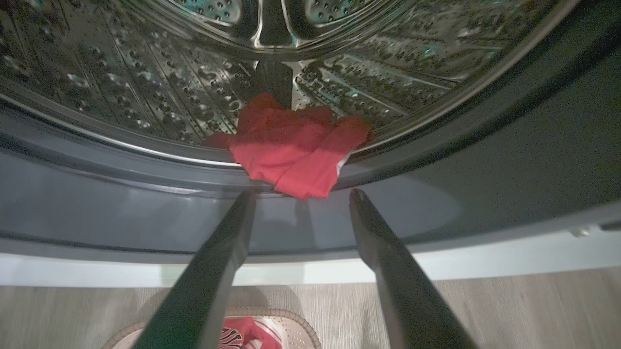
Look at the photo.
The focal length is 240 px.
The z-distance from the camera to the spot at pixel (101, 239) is 0.166 m.
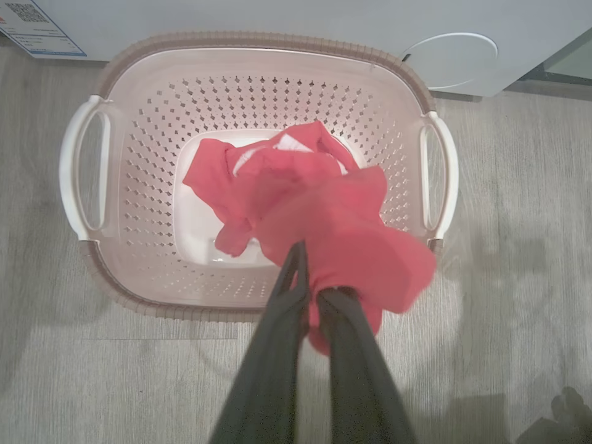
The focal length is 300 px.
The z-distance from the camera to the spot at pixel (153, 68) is 0.294 m.
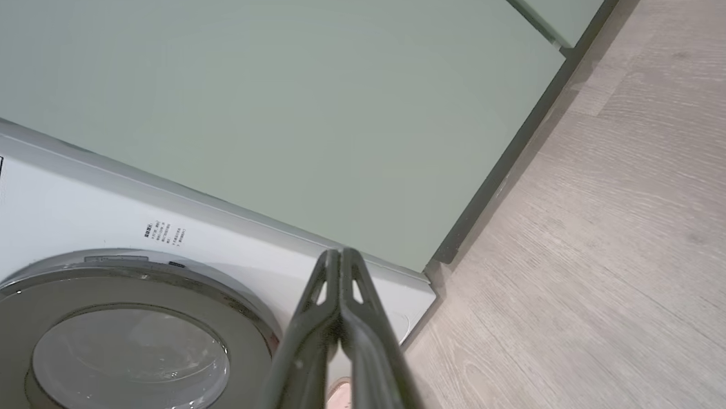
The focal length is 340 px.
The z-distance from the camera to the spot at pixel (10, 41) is 0.334 m.
